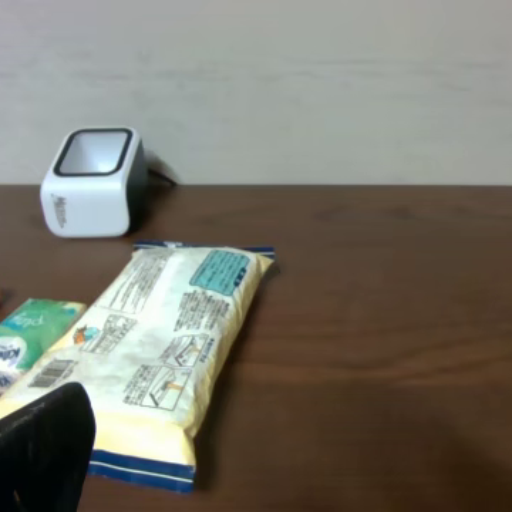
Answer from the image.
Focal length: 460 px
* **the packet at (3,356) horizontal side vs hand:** left
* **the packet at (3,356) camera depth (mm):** 299
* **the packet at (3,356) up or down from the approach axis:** down
